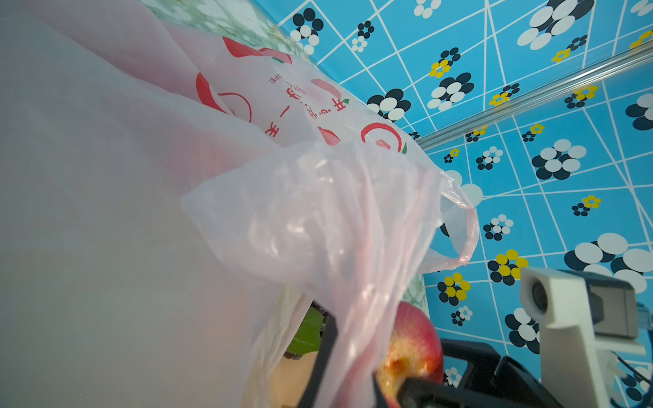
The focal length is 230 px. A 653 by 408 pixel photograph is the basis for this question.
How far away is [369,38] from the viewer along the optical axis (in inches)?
20.93

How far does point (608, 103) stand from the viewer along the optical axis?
602mm

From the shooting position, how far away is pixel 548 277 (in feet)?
0.487

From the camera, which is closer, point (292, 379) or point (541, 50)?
point (292, 379)

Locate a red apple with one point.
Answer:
(413,345)

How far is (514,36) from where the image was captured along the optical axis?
1.784ft

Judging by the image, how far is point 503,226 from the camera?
2.240 ft

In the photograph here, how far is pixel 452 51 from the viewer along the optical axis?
0.571m

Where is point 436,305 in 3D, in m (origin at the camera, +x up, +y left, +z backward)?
(-0.351, -0.314, -0.742)

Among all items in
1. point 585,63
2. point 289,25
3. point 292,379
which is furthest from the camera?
point 585,63

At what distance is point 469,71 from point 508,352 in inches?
28.19

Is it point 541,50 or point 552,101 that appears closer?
point 541,50

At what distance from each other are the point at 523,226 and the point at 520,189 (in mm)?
104

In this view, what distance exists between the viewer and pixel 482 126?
0.779 meters

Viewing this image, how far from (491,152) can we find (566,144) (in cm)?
17.6

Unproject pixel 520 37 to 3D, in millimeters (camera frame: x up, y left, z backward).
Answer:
(341, -432, -547)

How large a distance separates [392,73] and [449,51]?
14.2 cm

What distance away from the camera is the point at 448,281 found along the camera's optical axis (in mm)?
739
